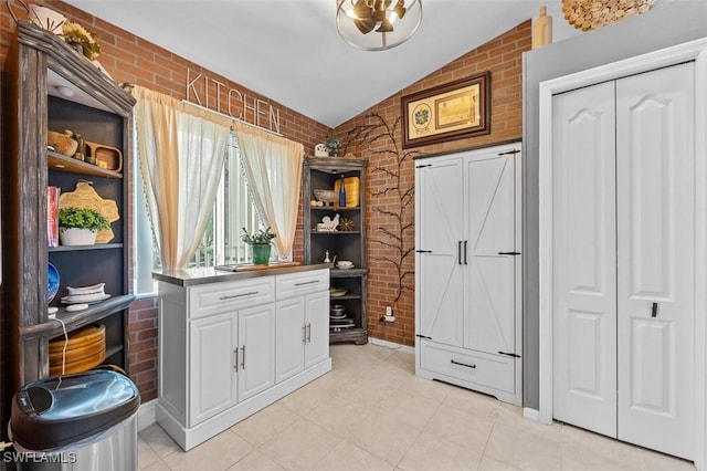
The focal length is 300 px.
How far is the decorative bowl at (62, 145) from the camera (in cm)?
152.9
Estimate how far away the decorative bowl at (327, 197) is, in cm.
362.5
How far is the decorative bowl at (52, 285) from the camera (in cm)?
151.0
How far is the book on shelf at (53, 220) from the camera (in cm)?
147.9
